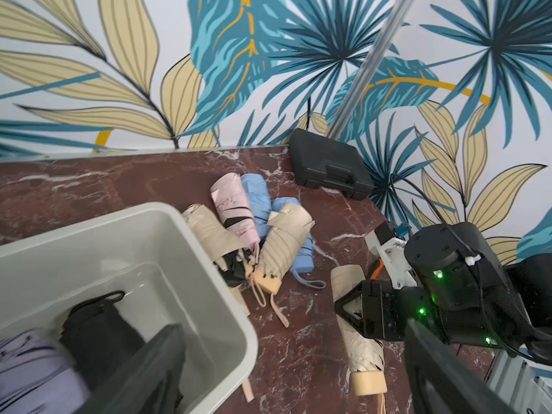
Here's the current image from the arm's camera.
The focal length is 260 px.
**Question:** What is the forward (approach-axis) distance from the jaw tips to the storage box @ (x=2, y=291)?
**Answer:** 4.7 inches ahead.

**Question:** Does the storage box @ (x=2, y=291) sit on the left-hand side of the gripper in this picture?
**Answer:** yes

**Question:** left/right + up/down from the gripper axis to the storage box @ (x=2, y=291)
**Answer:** Shift 11.0 inches to the left and 4.3 inches down.

